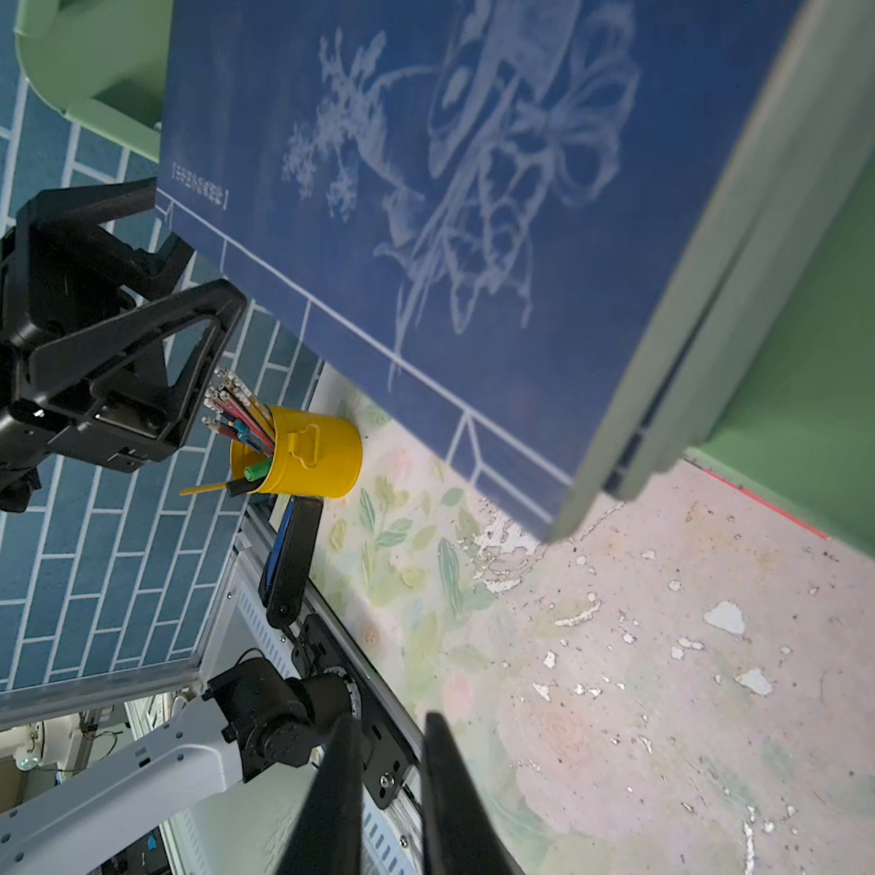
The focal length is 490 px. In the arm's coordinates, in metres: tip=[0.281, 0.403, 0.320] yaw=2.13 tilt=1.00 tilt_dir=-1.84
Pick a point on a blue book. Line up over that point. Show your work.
Blue book: at (480, 184)
Going straight down, the gripper lands at: (736, 618)
Offset right in the image ≈ 0.040 m (measured in the arm's xy plane; from this camera angle, the point appears left of the landing spot)
Offset up in the image ≈ 0.080 m
Image right, in the arm's axes = (cos(yaw), sin(yaw)) = (cos(2.13), sin(2.13)) = (-0.531, 0.848)
Image up, in the arm's axes = (-sin(yaw), cos(yaw)) = (-0.848, -0.531)
Move = offset right * image right + offset up * image up = 0.040 * (-0.531, 0.848) + 0.080 * (-0.848, -0.531) = (-0.089, -0.009) m
New position = tip + move = (0.281, 0.403) + (-0.089, -0.009) = (0.192, 0.394) m
Length of the move = sqrt((-0.089)^2 + (-0.009)^2) = 0.089 m
Lined up already (within 0.02 m)? 0.089 >= 0.02, so no
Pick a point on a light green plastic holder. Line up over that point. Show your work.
Light green plastic holder: at (90, 47)
Going straight down, the gripper lands at: (736, 618)
Offset right in the image ≈ -0.084 m
Offset up in the image ≈ 0.183 m
Image right, in the arm's axes = (cos(yaw), sin(yaw)) = (cos(2.13), sin(2.13)) = (-0.531, 0.848)
Image up, in the arm's axes = (-sin(yaw), cos(yaw)) = (-0.848, -0.531)
Move = offset right * image right + offset up * image up = -0.084 * (-0.531, 0.848) + 0.183 * (-0.848, -0.531) = (-0.111, -0.168) m
New position = tip + move = (0.281, 0.403) + (-0.111, -0.168) = (0.170, 0.235) m
Length of the move = sqrt((-0.111)^2 + (-0.168)^2) = 0.201 m
Lined up already (within 0.02 m)? 0.201 >= 0.02, so no
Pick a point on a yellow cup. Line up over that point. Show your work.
Yellow cup: at (314, 466)
Going straight down, the gripper lands at: (736, 618)
Offset right in the image ≈ -0.339 m
Offset up in the image ≈ 0.126 m
Image right, in the arm's axes = (cos(yaw), sin(yaw)) = (cos(2.13), sin(2.13)) = (-0.531, 0.848)
Image up, in the arm's axes = (-sin(yaw), cos(yaw)) = (-0.848, -0.531)
Move = offset right * image right + offset up * image up = -0.339 * (-0.531, 0.848) + 0.126 * (-0.848, -0.531) = (0.073, -0.354) m
New position = tip + move = (0.281, 0.403) + (0.073, -0.354) = (0.354, 0.049) m
Length of the move = sqrt(0.073^2 + (-0.354)^2) = 0.361 m
Lined up already (within 0.02 m)? 0.361 >= 0.02, so no
